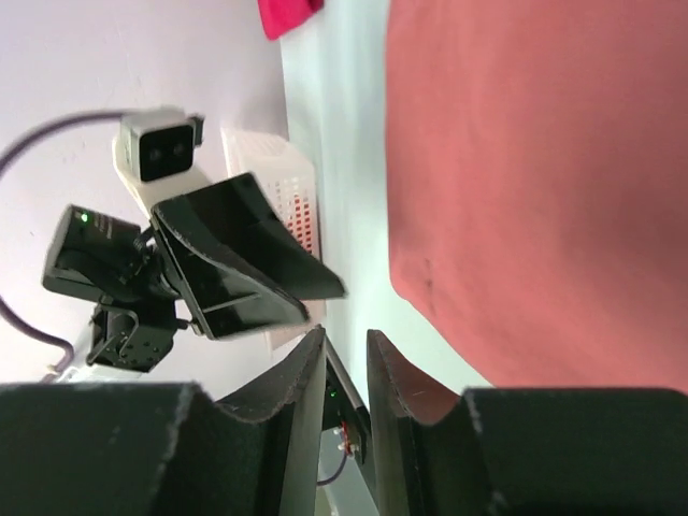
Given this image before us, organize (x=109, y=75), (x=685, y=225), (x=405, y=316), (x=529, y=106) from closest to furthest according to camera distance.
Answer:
(x=685, y=225)
(x=529, y=106)
(x=405, y=316)
(x=109, y=75)

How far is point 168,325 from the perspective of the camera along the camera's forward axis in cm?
38.0

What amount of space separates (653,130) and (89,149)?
761mm

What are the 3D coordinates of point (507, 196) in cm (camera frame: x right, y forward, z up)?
(8.5, 21.5, 4.2)

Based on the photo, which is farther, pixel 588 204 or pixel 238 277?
pixel 238 277

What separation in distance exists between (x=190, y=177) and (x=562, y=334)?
0.869 feet

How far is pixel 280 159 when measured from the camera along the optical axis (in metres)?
0.562

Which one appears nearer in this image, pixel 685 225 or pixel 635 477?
pixel 635 477

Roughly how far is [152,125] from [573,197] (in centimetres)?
25.3

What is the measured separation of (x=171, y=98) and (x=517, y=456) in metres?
0.780

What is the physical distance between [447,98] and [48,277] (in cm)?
31.5

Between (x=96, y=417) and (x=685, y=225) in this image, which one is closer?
(x=96, y=417)

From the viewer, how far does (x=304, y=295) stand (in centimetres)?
29.2

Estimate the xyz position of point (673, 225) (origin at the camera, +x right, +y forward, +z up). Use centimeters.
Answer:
(11.5, 14.3, 1.9)

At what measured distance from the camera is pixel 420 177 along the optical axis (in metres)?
0.292

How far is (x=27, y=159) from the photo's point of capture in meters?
0.642

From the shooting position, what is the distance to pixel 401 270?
0.363 meters

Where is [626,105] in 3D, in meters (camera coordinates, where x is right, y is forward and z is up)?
(0.103, 0.148, 0.063)

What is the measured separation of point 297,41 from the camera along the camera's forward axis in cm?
52.7

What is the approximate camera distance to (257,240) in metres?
0.301

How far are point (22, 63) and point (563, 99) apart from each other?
73.7cm

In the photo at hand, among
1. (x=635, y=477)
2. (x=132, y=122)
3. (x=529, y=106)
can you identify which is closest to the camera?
(x=635, y=477)

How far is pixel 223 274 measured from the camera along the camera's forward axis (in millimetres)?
287
